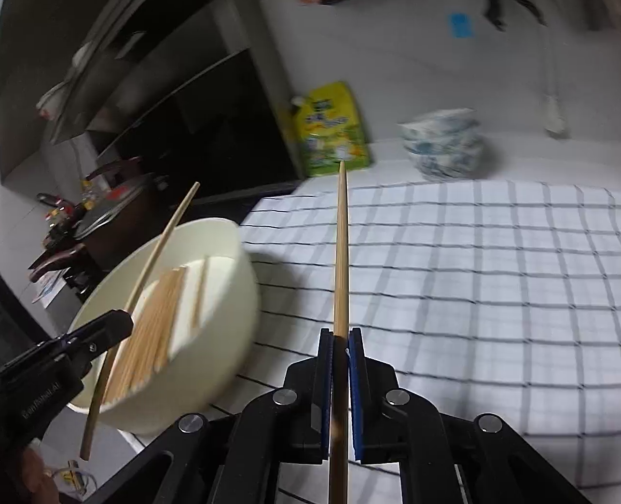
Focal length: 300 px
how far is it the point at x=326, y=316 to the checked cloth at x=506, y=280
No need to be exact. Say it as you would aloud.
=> One hundred seventy-seven millimetres
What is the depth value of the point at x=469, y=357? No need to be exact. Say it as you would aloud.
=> One hundred ninety-one millimetres
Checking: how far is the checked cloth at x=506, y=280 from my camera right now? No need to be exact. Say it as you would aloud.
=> Two hundred thirty-one millimetres
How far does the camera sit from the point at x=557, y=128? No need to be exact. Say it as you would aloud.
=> Three hundred twenty-six millimetres
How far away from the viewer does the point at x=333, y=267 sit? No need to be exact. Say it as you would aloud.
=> Three hundred thirty-four millimetres
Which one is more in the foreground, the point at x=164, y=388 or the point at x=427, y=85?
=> The point at x=164, y=388
